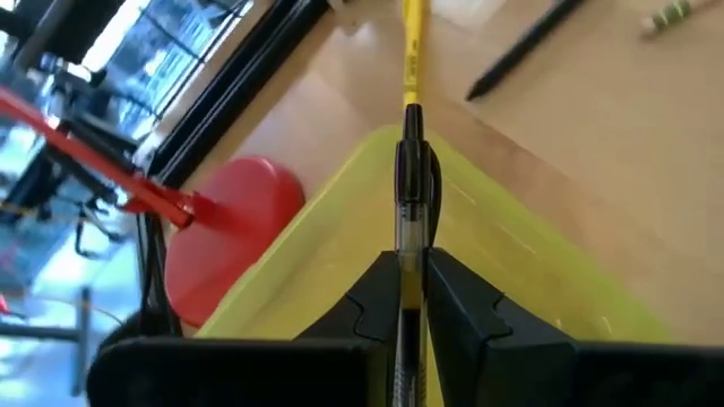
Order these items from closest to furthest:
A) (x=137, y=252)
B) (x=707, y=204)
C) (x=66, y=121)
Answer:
1. (x=707, y=204)
2. (x=66, y=121)
3. (x=137, y=252)

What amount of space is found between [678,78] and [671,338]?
123 mm

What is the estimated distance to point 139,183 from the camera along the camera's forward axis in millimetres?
262

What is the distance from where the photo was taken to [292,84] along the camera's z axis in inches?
14.52

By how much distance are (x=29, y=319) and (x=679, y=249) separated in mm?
4036

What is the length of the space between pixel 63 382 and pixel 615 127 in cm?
303.6

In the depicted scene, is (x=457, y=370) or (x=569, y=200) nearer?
(x=457, y=370)

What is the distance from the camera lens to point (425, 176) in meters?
0.106

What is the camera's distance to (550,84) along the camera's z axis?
21.2 centimetres

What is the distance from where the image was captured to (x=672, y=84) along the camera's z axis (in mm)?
177

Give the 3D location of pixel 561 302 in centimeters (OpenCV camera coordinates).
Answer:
(9.1, 4.3, 16.8)

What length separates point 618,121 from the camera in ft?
0.605

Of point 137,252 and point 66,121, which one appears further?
point 137,252

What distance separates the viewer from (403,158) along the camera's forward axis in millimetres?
108

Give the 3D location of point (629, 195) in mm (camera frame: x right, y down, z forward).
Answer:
(123, -6, 170)

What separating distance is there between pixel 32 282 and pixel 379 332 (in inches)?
165.96

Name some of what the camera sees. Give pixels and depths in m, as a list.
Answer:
- pen (410, 170): 0.106 m

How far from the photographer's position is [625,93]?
0.614 ft
